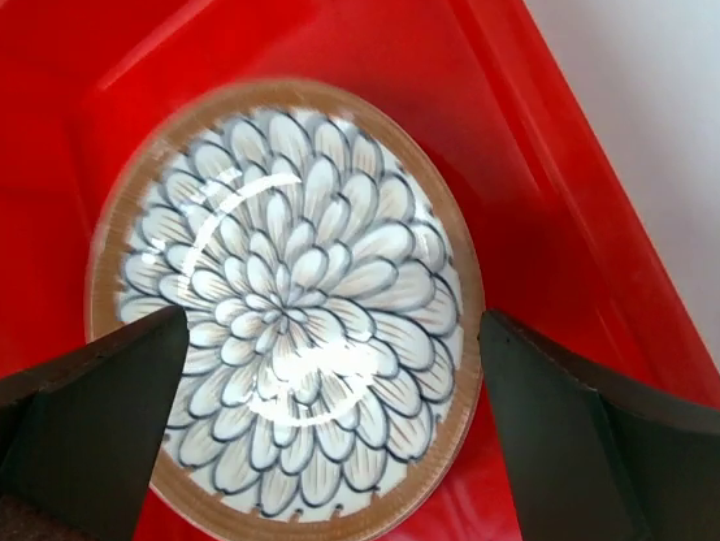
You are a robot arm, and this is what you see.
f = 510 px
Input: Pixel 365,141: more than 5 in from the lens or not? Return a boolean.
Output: True
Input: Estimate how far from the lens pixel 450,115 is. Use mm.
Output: 226 mm.
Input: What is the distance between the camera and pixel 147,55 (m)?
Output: 0.299 m.
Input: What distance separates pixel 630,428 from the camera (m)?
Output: 0.070 m.
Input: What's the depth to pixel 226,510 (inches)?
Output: 9.3 in.
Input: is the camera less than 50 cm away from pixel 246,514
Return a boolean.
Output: True
